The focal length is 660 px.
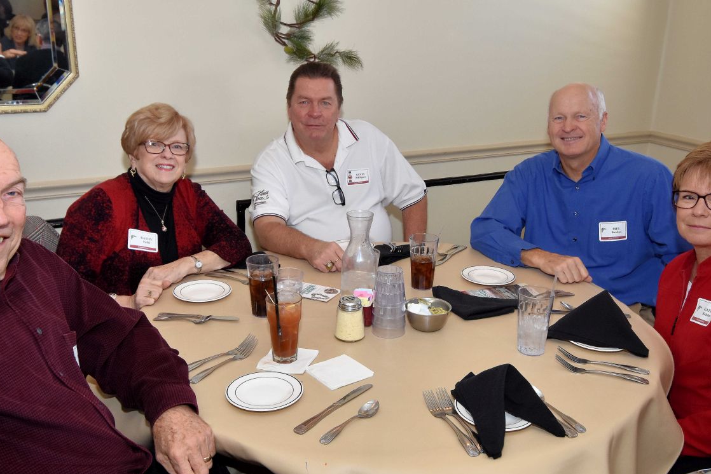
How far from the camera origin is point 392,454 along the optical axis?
1.33 m

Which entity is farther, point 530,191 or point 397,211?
point 397,211

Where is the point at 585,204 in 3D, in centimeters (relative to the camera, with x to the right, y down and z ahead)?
(93, -13, 269)

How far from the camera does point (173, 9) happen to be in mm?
3088

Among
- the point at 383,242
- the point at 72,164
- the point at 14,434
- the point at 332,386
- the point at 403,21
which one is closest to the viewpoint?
the point at 14,434

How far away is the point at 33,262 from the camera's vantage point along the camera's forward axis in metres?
1.59

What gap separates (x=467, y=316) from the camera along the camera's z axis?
6.23 feet

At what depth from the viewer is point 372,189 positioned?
3105 millimetres

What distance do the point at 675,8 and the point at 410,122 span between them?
196 cm

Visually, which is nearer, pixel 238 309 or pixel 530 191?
pixel 238 309

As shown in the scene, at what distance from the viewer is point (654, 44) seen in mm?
4323

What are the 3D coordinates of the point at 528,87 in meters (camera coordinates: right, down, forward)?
(1.07, -0.92, 4.07)

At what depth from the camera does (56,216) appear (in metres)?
3.10

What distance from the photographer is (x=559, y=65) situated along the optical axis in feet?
13.5

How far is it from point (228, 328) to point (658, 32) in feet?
12.2

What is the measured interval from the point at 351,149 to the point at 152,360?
5.41ft

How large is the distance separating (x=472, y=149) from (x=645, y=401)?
266cm

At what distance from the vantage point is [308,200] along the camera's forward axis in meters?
2.96

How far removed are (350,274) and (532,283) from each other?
0.63 m

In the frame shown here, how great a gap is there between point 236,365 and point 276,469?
15.6 inches

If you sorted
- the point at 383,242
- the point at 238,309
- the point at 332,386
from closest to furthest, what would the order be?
the point at 332,386
the point at 238,309
the point at 383,242

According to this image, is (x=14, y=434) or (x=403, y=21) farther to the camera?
(x=403, y=21)

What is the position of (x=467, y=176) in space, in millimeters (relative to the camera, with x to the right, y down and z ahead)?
(687, -373, 4075)
